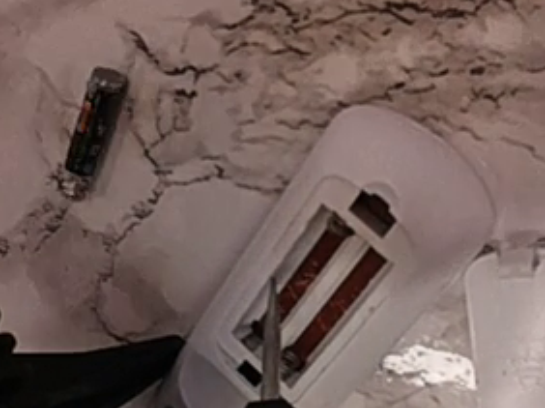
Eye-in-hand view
The distance between the lens and the spot at (443, 244) is 14.7 cm.
The camera sees the spot at (401, 31) at a depth of 15.5 cm.
The spot at (470, 182) sits 14.9 cm from the camera.
The camera sees the spot at (201, 389) at a depth of 17.6 cm.
From the viewpoint of this photo, the spot at (383, 399) is 17.6 cm away.
From the look of it, the spot at (87, 2) is 19.3 cm from the camera.
Looking through the camera, the spot at (184, 113) is about 18.6 cm away.
Going straight from the spot at (383, 399) to the spot at (401, 31) covers 9.7 cm.
